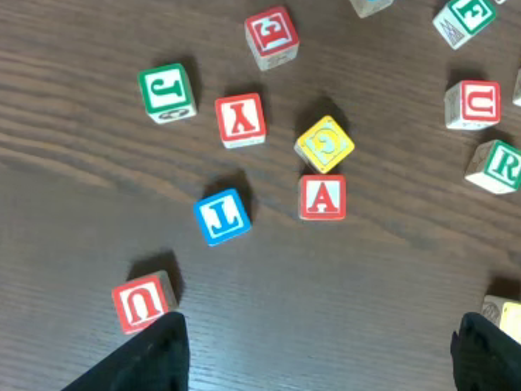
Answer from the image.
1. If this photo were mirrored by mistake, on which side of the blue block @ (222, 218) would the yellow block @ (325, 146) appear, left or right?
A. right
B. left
B
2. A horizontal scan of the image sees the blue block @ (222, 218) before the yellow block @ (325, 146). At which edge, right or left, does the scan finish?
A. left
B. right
B
